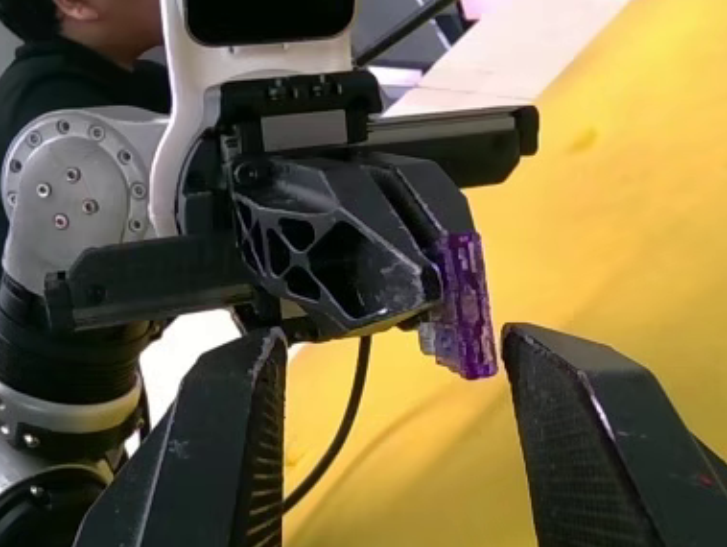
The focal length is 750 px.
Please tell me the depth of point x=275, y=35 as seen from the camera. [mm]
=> 180 mm.
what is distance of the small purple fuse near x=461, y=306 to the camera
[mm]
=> 99 mm.
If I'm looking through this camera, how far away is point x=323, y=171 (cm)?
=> 12.6 cm.
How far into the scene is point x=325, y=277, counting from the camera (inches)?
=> 4.8 in.
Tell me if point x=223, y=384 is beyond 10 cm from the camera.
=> No.
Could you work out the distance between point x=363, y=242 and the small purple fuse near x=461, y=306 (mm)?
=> 20 mm.
